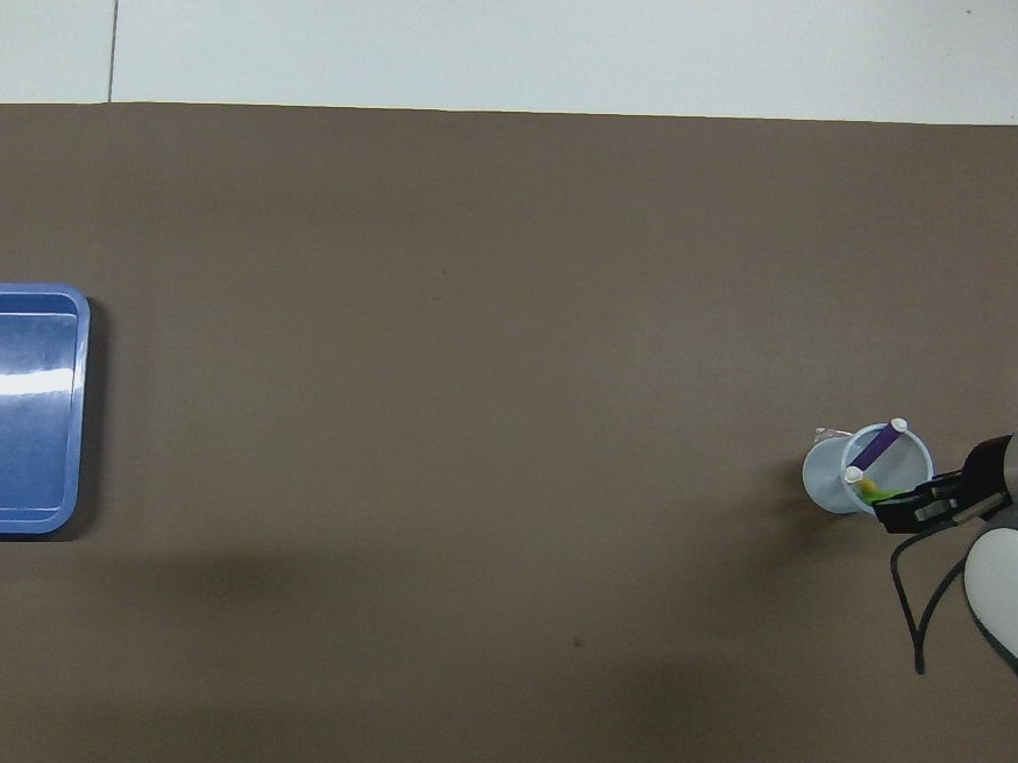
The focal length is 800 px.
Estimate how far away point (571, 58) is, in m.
0.943
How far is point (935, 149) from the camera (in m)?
0.934
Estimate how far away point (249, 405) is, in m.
0.886
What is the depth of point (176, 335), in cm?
89.1
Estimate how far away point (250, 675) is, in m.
0.843
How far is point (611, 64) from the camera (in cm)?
94.5
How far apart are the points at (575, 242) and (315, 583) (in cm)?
48.2
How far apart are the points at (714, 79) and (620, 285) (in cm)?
27.9
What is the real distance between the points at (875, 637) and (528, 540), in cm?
38.6
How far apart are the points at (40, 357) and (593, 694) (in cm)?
70.7
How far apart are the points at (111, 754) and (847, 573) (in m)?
0.800
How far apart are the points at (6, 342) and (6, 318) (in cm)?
2.7
